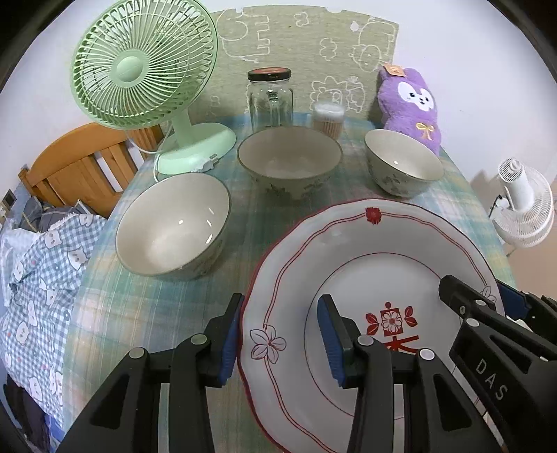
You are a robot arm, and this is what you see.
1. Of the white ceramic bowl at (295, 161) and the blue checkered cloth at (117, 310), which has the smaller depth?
the blue checkered cloth
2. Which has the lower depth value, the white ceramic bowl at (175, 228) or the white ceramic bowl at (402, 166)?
the white ceramic bowl at (175, 228)
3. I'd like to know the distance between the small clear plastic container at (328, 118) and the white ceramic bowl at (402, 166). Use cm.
14.5 cm
